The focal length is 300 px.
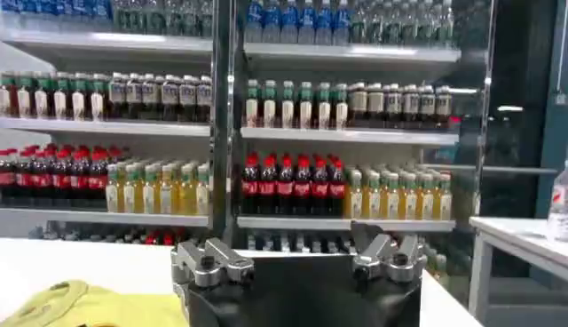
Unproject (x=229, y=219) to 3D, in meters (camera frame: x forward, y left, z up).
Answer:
(1.107, 0.219, -0.186)

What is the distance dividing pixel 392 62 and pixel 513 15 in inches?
49.75

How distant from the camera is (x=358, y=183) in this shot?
120.0 centimetres

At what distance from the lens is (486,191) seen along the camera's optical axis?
6.282 ft

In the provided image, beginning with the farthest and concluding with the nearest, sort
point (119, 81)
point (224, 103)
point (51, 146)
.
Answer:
point (51, 146)
point (119, 81)
point (224, 103)

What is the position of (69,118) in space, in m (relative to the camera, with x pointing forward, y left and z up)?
(1.206, 0.903, 0.210)

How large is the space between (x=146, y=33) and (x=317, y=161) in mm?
884

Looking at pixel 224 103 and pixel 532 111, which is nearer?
pixel 224 103

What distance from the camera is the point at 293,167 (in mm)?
1239

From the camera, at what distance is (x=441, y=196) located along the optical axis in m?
1.204

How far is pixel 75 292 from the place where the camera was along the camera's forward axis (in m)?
0.376

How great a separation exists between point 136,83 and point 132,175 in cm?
37.5

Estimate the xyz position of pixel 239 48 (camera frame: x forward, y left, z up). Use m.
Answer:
(1.112, 0.184, 0.457)

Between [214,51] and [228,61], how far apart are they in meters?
0.058

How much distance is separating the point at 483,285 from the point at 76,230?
168.4 centimetres

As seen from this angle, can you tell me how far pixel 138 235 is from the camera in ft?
4.412

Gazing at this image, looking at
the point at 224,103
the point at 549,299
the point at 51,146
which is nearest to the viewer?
the point at 224,103

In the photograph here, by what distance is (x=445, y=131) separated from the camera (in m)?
1.231

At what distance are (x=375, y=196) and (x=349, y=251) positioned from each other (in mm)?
266

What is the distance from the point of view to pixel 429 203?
47.45 inches

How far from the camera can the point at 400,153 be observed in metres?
1.532
